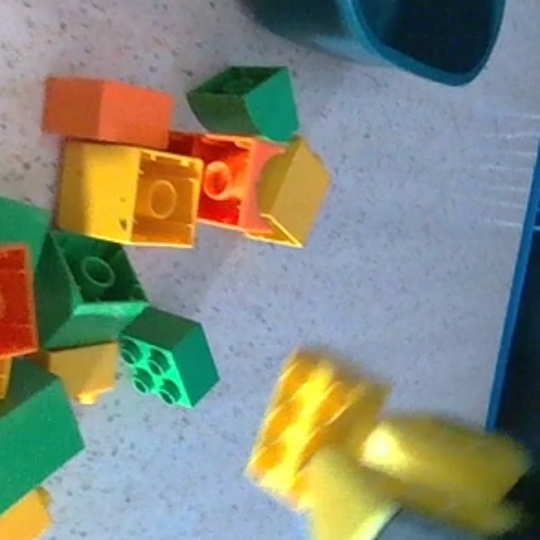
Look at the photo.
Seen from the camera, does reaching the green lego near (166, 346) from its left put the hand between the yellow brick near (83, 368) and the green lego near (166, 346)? yes
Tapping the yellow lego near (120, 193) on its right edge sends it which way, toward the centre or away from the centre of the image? away from the centre
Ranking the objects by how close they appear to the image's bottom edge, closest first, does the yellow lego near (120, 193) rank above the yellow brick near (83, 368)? no
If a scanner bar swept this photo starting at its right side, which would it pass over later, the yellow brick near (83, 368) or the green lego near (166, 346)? the yellow brick
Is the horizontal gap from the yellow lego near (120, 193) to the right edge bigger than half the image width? yes
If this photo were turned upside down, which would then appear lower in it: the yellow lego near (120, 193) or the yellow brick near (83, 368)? the yellow lego
